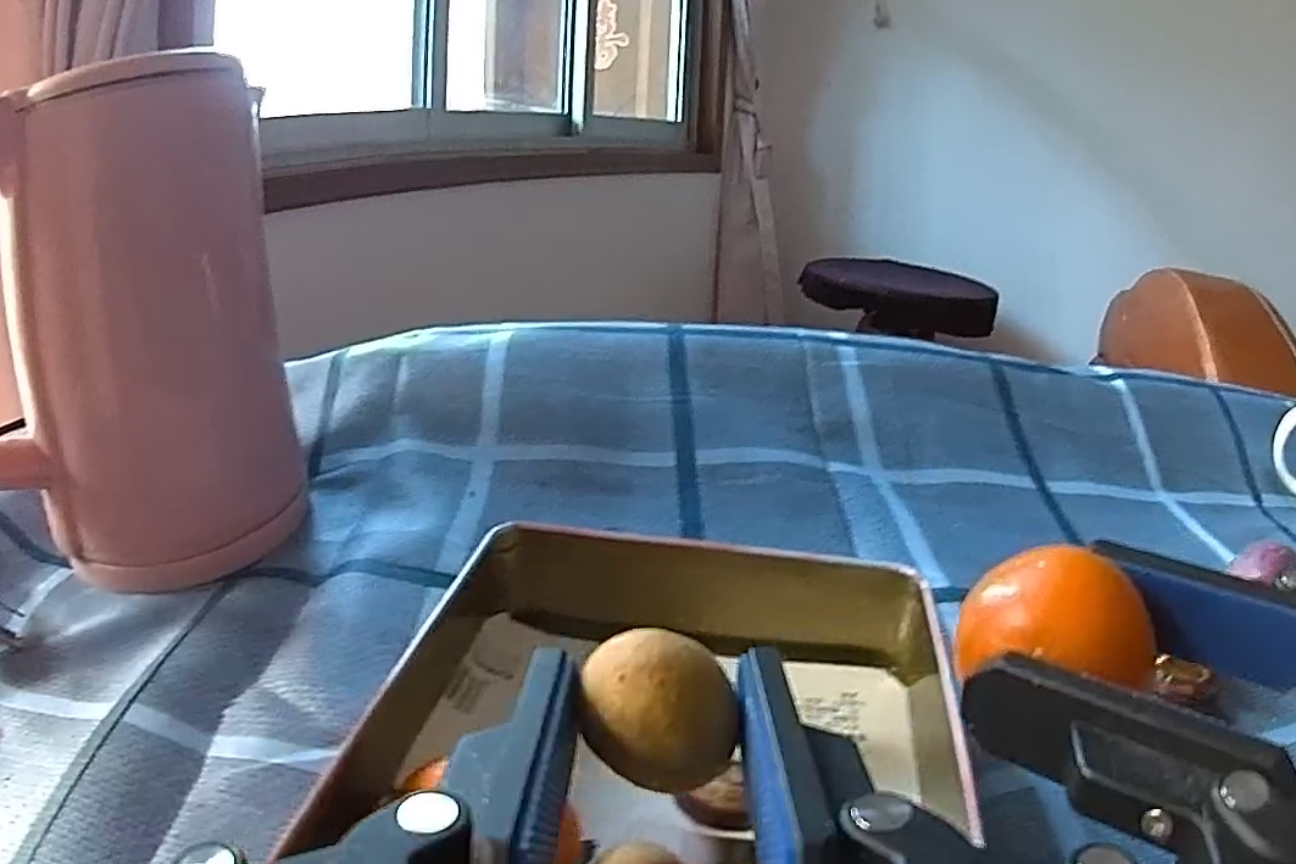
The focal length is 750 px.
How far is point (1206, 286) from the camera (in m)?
1.189
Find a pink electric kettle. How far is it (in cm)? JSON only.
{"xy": [159, 444], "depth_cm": 26.5}
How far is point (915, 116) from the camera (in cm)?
220.1
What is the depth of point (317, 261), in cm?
110.3
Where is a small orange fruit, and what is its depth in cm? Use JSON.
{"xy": [1052, 603], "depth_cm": 10.5}
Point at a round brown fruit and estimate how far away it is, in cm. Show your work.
Position in the image: (660, 707)
Endpoints: (660, 629), (660, 791)
Apparent span = 791 - 629 = 162 px
Actual span: about 2.5 cm
Depth = focal length * actual span / apparent span = 750 * 2.5 / 162 = 11.6 cm
